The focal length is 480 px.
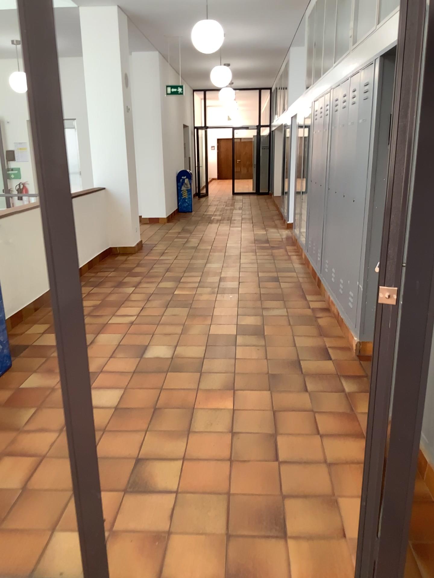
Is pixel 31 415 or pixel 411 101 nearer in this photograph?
pixel 411 101

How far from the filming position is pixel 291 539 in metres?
1.99

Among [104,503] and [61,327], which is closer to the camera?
[61,327]

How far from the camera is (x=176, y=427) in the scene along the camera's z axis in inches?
111

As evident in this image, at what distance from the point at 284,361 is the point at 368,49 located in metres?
2.35

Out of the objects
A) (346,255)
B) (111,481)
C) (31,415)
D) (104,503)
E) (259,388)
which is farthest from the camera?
(346,255)

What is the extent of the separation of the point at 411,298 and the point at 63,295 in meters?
0.96

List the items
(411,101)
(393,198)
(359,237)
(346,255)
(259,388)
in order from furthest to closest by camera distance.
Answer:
(346,255) → (359,237) → (259,388) → (393,198) → (411,101)

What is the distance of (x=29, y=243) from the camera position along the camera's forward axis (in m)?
4.76

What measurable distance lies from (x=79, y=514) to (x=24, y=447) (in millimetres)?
1298

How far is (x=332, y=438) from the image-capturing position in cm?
267

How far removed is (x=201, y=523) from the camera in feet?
6.83

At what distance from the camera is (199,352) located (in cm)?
383

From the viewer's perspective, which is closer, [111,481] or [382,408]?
[382,408]

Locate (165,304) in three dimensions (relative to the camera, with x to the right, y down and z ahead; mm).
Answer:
(-526, 229, 4949)

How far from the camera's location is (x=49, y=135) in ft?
4.22

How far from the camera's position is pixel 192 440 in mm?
2682

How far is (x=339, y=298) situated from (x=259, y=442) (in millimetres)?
2180

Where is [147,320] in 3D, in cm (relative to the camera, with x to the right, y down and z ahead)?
(-65, 36, 453)

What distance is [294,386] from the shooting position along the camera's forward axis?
328cm

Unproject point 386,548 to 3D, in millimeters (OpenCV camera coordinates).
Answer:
(571, 893, 1610)

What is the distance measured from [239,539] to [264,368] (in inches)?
64.7

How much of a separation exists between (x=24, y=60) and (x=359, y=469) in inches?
88.6
